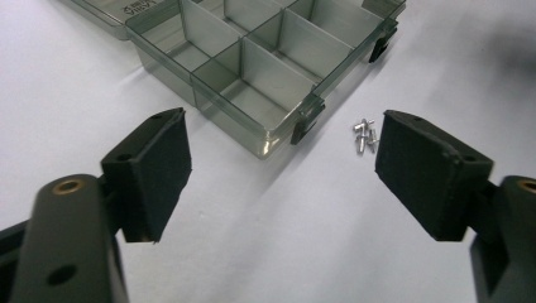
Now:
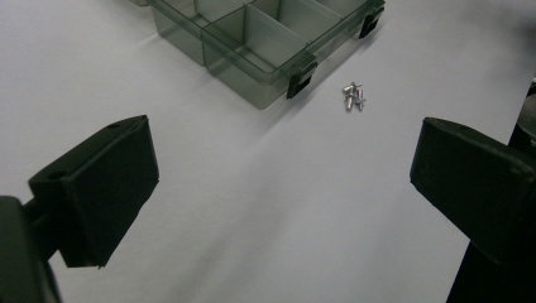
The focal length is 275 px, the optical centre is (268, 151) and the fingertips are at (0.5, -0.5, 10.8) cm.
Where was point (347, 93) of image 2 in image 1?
[358, 133]
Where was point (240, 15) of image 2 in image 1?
[236, 49]
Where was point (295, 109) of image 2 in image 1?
[300, 155]
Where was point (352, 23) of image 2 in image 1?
[361, 51]
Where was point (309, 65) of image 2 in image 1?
[316, 108]
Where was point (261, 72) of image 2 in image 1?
[260, 128]
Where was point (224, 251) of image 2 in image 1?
out of view
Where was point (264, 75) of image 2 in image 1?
[265, 131]
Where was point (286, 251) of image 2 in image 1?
out of view
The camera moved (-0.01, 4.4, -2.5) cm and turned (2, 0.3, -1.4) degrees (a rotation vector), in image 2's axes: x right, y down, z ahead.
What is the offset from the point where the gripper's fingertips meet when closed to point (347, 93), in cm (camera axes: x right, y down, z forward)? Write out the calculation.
Match in image 1: (358, 133)
Lens distortion: small
Corrected for the turn = (358, 133) rotated by (-2, -0.3, 1.4) degrees = (357, 145)
Shift in y = 145 - 93 = 52 px
Pixels from centre = 145 - 151 = -6 px
Depth = (focal length * move down - pixels from centre * move ahead) / shift = (275 * 4.4 - (-6) * (-2.5)) / 52 = (1210 - 15) / 52 = 1195 / 52 = 23.0 cm
Right of the camera = (x - centre x) * depth / focal length = (347 - 268) * 23.0 / 275 = 6.6 cm
Down from the camera = (y - centre y) * depth / focal length = (93 - 151) * 23.0 / 275 = -4.9 cm
Offset = (right, down, depth) - fingertips = (6.6, -4.9, 23.0) - (0.5, -0.5, 10.8) = (6.1, -4.4, 12.2) cm
Is that point where the fingertips would close? no
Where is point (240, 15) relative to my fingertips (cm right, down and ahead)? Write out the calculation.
Match in image 1: (236, 49)
Lens distortion: small
Corrected for the turn = (236, 49) rotated by (-2, -0.3, 1.4) degrees = (237, 59)
Shift in y = 59 - 15 = 44 px
Pixels from centre = 59 - 151 = -92 px
Depth = (focal length * move down - pixels from centre * move ahead) / shift = (275 * 4.4 - (-92) * (-2.5)) / 44 = (1210 - 230) / 44 = 980 / 44 = 22.3 cm
Right of the camera = (x - centre x) * depth / focal length = (240 - 268) * 22.3 / 275 = -2.3 cm
Down from the camera = (y - centre y) * depth / focal length = (15 - 151) * 22.3 / 275 = -11.0 cm
Offset = (right, down, depth) - fingertips = (-2.3, -11.0, 22.3) - (0.5, -0.5, 10.8) = (-2.8, -10.5, 11.5) cm
Is that point where the fingertips would close? no
